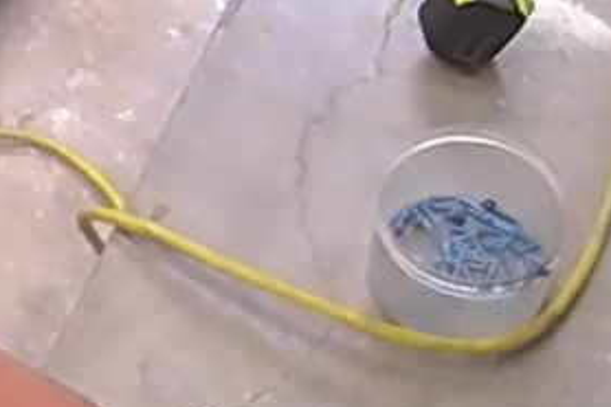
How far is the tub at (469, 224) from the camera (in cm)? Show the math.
Opposite edges: (376, 214), (564, 214)
Real span ~ 11.0 cm
Apparent span = 564 - 376 = 188 px
Focal length ~ 1260 px
Distance from the camera = focal length * real span / apparent span = 1260 * 11.0 / 188 = 73.7 cm
